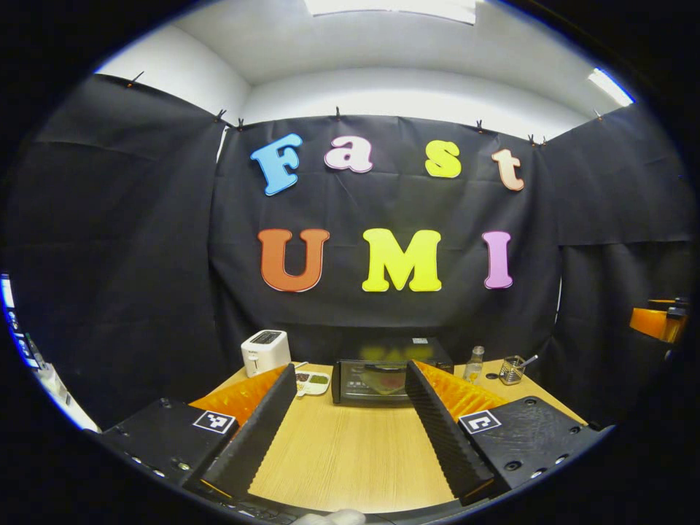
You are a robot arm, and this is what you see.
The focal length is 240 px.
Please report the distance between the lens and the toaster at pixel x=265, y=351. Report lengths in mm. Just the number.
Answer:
655
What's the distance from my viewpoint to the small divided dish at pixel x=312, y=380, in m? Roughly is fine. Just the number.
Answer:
0.69
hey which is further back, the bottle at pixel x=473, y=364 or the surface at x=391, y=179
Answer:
surface at x=391, y=179
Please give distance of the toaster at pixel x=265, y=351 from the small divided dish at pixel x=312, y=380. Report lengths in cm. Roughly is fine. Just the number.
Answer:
20
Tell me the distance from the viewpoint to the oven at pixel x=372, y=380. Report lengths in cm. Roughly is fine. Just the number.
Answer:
55
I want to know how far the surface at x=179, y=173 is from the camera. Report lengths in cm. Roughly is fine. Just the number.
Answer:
69
